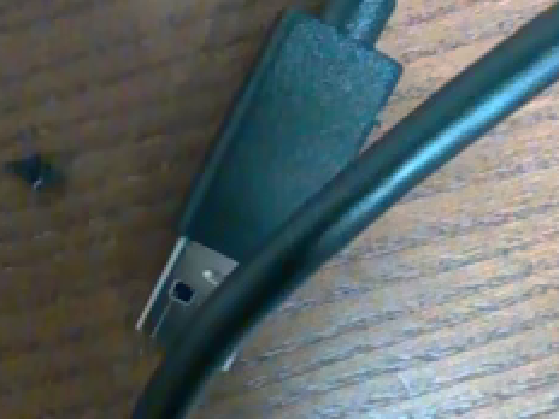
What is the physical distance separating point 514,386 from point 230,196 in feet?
0.145

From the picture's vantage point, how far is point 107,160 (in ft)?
0.300

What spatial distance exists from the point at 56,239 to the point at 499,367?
2.26 inches

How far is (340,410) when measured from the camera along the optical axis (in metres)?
0.098

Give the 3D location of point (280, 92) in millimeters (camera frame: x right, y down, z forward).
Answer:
(0, -13, 90)

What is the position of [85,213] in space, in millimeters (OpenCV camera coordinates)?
(-23, 0, 91)

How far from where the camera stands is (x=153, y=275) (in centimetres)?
9.2

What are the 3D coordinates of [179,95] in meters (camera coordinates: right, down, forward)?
(-0.012, -0.013, 0.094)

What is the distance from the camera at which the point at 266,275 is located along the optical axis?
8.0 centimetres

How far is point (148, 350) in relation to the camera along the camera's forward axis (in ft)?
0.302

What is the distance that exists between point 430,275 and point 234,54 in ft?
0.118

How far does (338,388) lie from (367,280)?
0.045 ft

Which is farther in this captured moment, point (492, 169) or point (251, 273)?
point (492, 169)

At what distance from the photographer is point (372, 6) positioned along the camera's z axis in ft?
0.313

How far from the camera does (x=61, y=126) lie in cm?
9.0

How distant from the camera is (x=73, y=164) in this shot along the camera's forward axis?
0.091 m

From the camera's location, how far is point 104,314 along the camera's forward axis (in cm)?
9.1

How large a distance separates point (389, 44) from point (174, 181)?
3.0 centimetres
